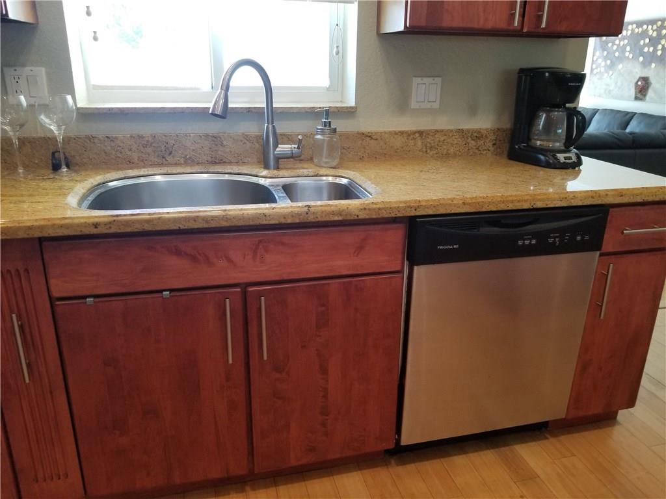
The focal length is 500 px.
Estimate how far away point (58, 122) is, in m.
1.506
